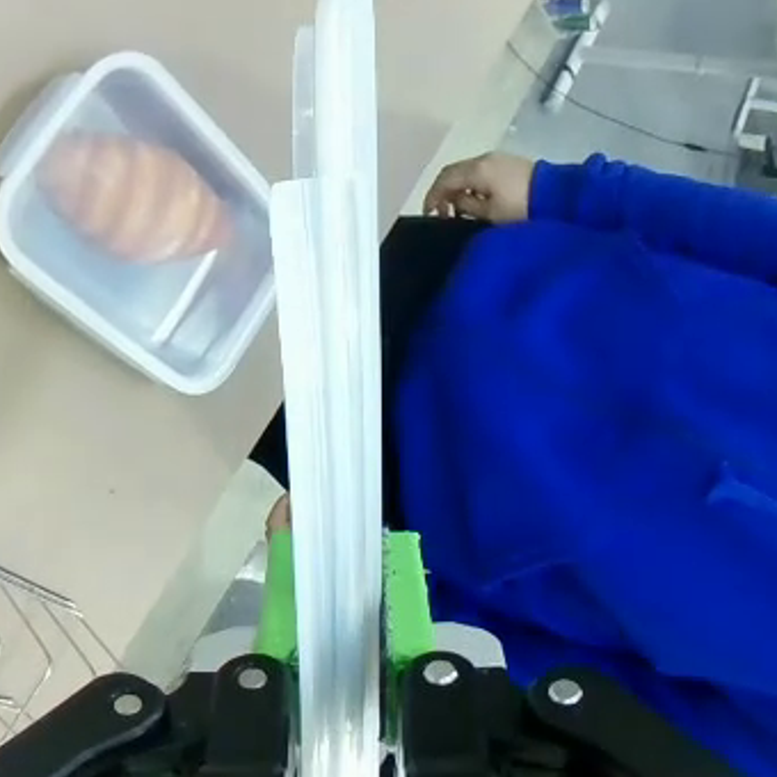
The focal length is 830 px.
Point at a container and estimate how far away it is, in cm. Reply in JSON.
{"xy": [131, 213], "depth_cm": 45.8}
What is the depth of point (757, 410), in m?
0.500
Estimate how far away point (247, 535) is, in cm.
191.5
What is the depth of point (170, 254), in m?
0.489
